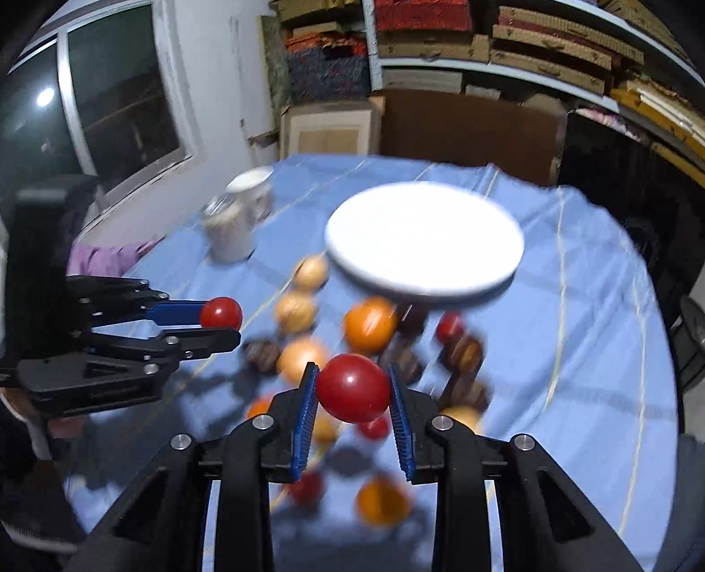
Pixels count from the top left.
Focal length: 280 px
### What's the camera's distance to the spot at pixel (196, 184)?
~124.1 centimetres

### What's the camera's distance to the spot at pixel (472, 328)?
~26.2 centimetres

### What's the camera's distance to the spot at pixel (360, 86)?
~121.4 centimetres

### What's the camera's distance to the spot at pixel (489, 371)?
~22.4 centimetres

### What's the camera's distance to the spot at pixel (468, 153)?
~110.0 centimetres

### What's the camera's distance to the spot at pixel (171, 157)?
~110.2 centimetres

